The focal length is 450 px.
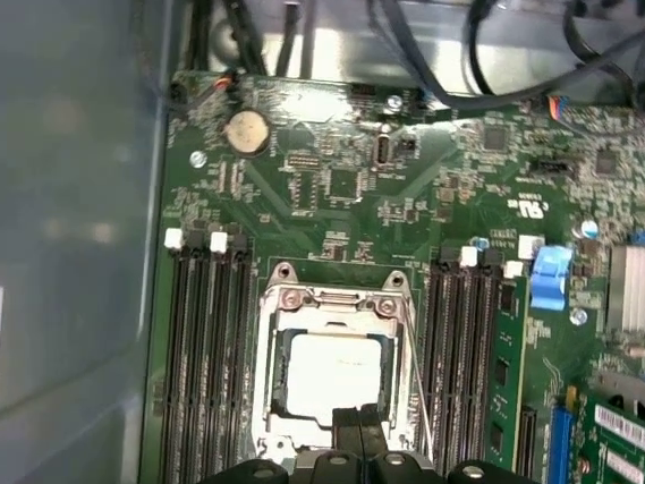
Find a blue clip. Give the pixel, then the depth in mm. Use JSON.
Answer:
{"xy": [549, 276], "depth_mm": 218}

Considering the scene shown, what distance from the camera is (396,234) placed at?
0.728ft

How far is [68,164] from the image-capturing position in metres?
0.14

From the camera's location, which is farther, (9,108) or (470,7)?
(470,7)

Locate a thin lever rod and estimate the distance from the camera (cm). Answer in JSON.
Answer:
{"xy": [425, 418], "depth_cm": 21.7}

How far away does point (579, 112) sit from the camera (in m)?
0.22

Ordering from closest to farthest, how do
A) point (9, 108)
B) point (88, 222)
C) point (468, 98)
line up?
point (9, 108), point (88, 222), point (468, 98)

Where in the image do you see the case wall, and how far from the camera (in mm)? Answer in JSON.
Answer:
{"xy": [62, 229], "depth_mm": 145}

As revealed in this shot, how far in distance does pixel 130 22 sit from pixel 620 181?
0.24 m

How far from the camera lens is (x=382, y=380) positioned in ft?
0.71

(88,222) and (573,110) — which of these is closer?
(88,222)

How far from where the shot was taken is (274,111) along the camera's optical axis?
0.732ft

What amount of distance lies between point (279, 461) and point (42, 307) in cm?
13.2

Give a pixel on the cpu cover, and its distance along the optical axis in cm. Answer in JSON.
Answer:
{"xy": [331, 299], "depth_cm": 21.5}

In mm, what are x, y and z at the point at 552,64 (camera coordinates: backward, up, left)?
(-238, 96, -124)

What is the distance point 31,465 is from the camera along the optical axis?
13.7 centimetres

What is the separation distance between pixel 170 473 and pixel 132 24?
0.664 feet

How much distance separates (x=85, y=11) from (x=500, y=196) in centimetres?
19.0

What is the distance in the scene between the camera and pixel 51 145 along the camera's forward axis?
0.445ft

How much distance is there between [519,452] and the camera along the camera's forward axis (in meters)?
0.21

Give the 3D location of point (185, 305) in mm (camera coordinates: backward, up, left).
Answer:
(-218, -31, 66)
